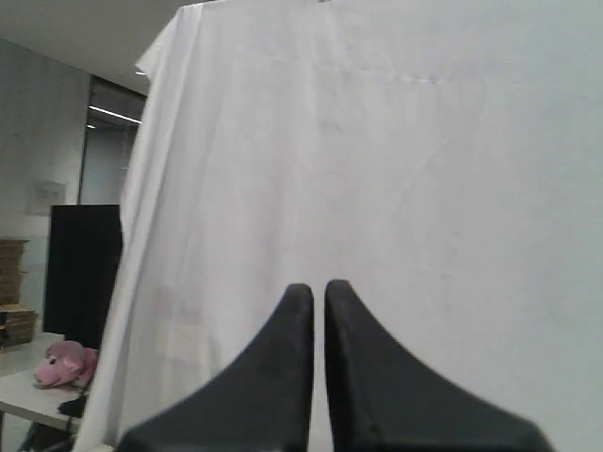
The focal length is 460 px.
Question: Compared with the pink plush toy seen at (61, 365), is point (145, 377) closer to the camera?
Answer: yes

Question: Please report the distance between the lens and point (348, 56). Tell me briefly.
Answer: Maybe 91.4 cm.

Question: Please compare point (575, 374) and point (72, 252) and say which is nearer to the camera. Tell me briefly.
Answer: The closer one is point (575, 374).

